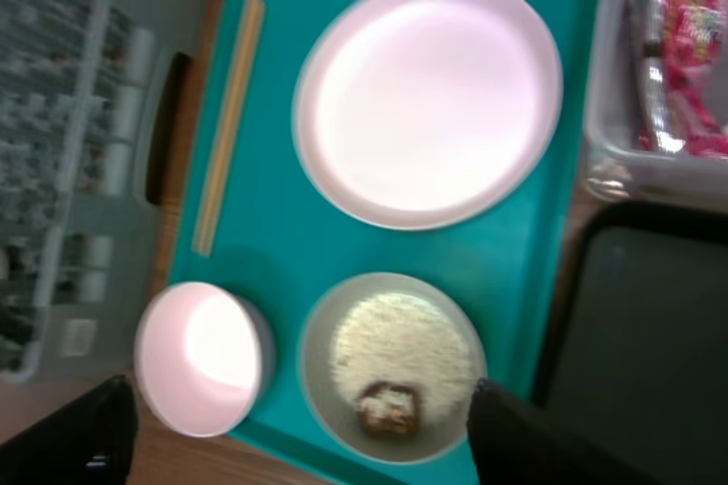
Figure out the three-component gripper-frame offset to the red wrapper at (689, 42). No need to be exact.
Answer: Right by 22 cm / up by 7 cm / forward by 20 cm.
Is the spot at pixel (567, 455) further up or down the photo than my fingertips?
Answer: Down.
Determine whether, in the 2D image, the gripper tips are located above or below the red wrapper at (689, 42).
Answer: Below.
